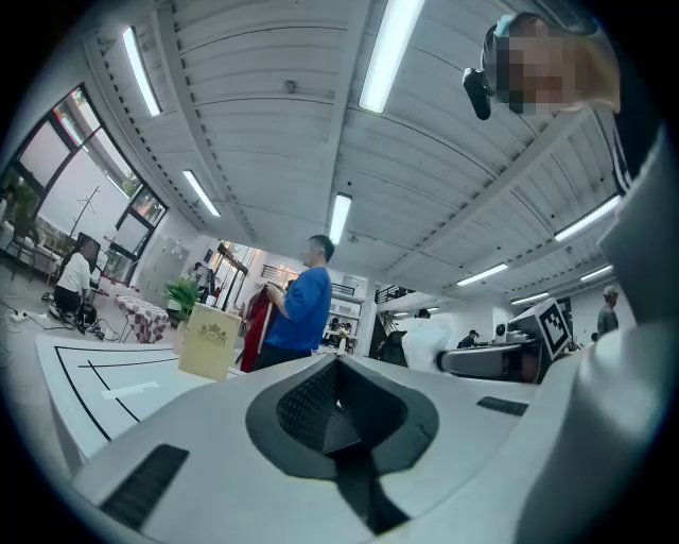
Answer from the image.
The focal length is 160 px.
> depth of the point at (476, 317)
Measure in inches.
Looks like 160.8 inches.
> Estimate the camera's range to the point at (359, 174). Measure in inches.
Close to 76.6 inches.
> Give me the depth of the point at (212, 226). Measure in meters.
That's 3.839 meters.
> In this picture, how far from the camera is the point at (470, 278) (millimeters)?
Its depth is about 2839 millimeters.
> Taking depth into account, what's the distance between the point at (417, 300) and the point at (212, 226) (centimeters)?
Approximately 662.4 centimeters.
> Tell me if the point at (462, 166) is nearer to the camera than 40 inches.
No
